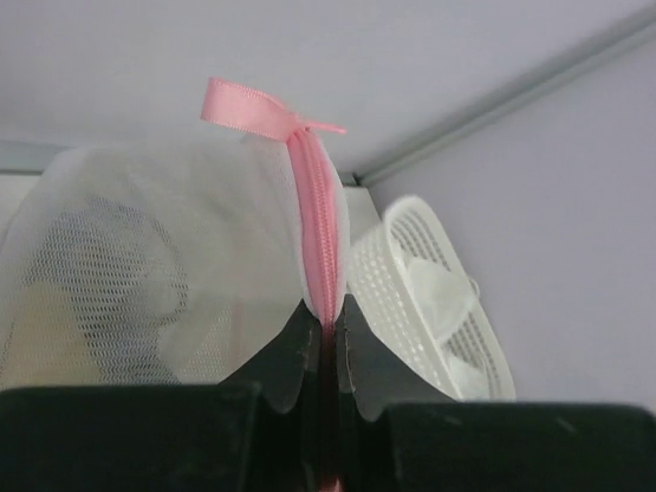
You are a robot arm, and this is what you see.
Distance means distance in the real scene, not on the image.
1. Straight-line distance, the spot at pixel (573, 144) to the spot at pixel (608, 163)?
0.052 m
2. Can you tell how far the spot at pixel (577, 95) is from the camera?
0.650 m
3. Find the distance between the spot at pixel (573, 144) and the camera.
0.660 m
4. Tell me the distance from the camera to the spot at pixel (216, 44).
0.304 m
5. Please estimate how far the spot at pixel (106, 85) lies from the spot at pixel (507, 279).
0.626 m
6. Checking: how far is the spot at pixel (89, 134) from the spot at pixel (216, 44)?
0.124 m
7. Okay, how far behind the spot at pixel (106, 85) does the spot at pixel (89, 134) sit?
0.047 m
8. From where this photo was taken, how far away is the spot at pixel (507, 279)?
0.728 m
